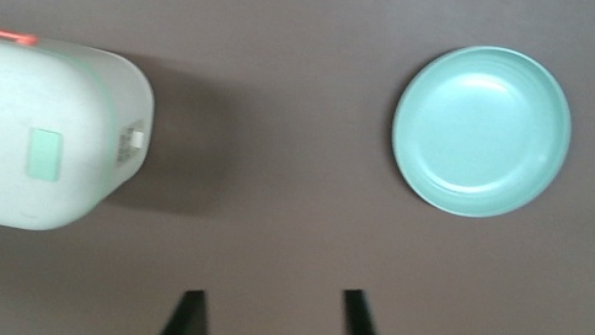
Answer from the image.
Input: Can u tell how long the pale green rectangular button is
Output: 42 millimeters
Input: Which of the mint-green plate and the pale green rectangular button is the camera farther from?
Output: The mint-green plate
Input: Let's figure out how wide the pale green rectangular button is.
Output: 26 millimeters
